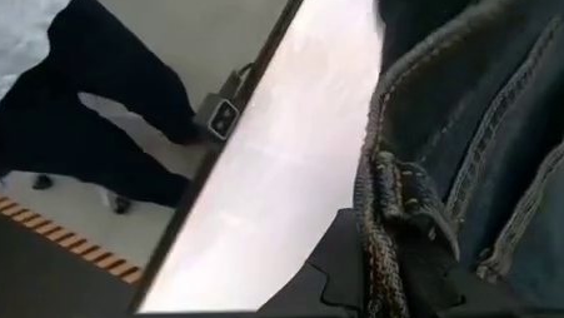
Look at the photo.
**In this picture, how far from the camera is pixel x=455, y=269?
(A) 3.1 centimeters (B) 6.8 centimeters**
(B) 6.8 centimeters

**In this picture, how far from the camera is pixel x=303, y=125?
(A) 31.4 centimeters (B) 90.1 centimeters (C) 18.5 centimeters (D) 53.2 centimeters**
(D) 53.2 centimeters

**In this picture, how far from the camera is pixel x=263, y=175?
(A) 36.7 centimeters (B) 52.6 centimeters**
(B) 52.6 centimeters

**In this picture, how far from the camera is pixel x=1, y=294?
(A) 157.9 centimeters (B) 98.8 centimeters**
(A) 157.9 centimeters

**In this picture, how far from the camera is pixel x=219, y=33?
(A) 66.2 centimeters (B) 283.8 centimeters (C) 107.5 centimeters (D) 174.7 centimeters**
(D) 174.7 centimeters

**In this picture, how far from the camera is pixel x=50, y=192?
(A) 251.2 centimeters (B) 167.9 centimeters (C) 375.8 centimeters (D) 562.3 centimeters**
(B) 167.9 centimeters

